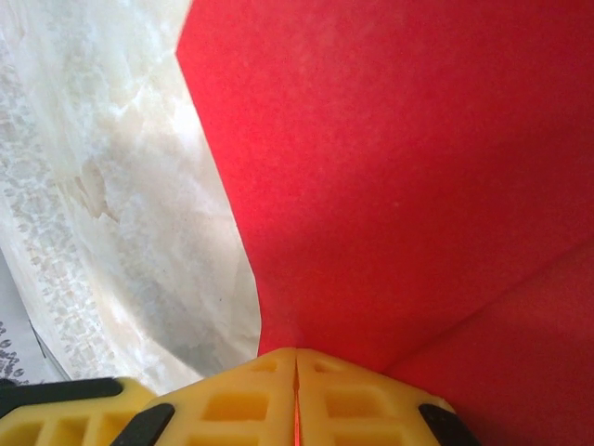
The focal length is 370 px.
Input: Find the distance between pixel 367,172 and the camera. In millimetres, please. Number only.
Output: 60
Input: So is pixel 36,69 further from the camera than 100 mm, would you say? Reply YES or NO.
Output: YES
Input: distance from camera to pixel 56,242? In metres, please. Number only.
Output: 0.249
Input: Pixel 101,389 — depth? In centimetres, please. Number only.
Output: 10.2
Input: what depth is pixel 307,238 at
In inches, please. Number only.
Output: 2.9
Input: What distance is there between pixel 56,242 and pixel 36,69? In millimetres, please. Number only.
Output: 130
